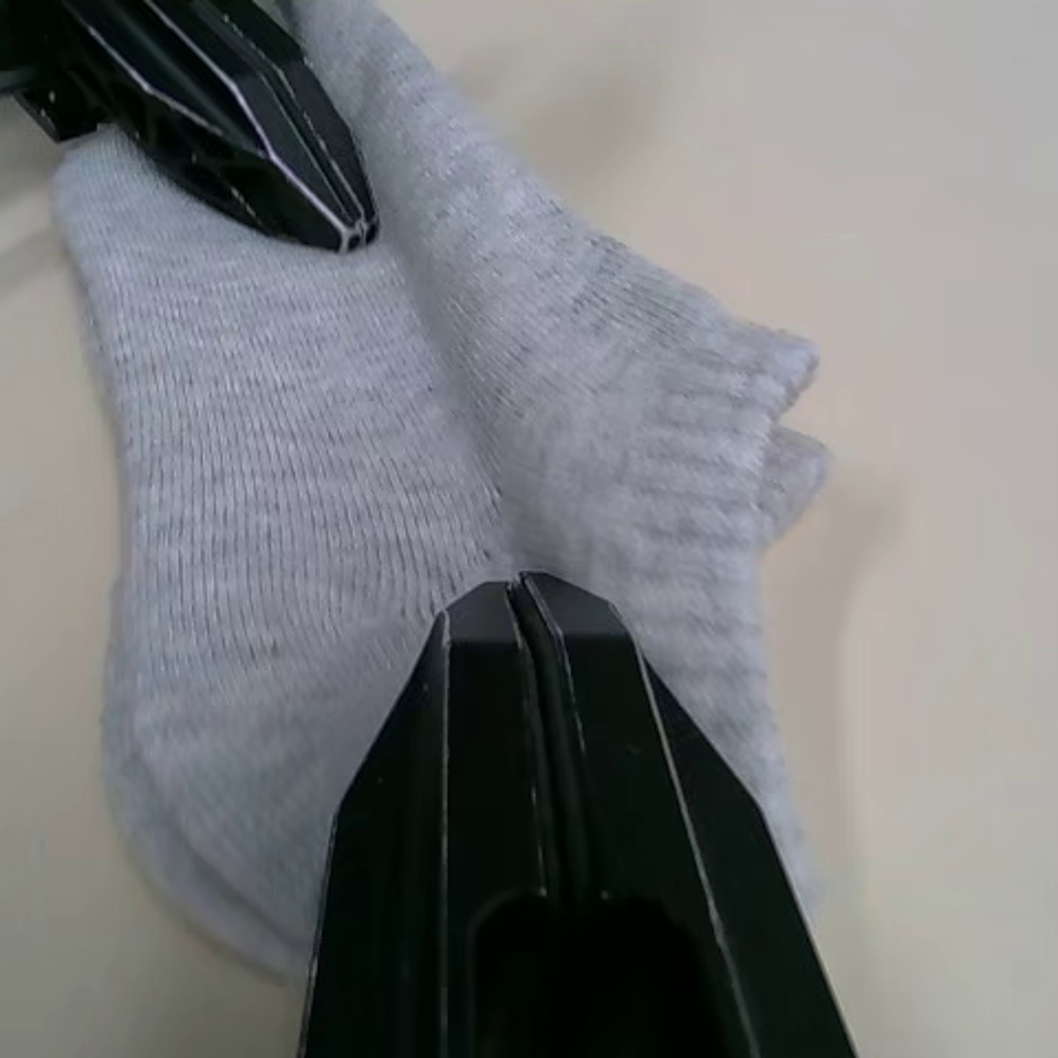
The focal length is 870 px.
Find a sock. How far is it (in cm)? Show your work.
Location: (455, 406)
Edges: (124, 503), (811, 442)
Size in the image = √((811 - 124)² + (503 - 442)²) = 690 px
Actual size ≈ 8.7 cm
Depth = focal length · actual size / size in the image = 870 · 8.7 / 690 = 11.0 cm
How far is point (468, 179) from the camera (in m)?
0.138
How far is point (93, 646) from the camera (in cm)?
10.2
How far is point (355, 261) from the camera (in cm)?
14.3
